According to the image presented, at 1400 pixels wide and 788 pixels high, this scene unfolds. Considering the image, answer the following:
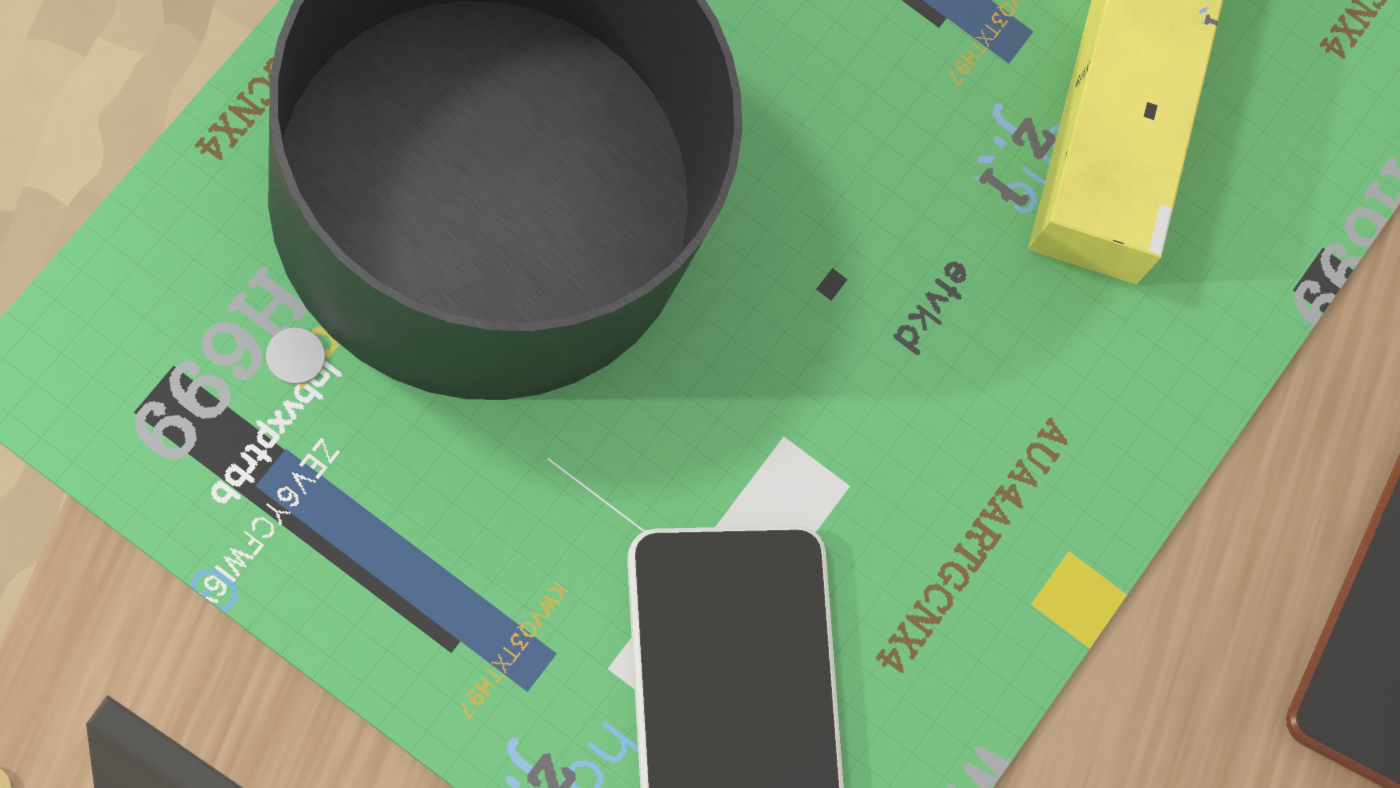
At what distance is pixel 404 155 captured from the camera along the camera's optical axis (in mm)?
1213

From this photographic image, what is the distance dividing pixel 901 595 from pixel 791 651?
5.2 cm

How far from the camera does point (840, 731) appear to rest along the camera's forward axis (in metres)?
1.180

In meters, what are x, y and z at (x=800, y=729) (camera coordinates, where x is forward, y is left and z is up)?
(1.169, -0.037, -0.124)

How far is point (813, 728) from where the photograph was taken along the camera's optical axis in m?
1.170

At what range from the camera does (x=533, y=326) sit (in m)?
1.106

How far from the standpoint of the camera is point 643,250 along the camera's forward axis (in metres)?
1.218

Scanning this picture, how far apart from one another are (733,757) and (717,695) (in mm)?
24

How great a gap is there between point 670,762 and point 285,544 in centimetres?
16.3

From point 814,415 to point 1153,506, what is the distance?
137 mm

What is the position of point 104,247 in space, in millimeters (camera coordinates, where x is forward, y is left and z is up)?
(1187, 224, 55)

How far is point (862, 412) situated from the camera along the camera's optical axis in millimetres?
1218

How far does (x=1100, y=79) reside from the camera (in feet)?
4.055

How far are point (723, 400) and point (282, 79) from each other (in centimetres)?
20.9

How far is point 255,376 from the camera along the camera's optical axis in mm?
1183

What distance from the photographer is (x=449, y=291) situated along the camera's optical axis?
47.25 inches

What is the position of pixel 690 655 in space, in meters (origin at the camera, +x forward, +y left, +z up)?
(1.171, 0.004, -0.097)

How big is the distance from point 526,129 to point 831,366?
0.491 feet
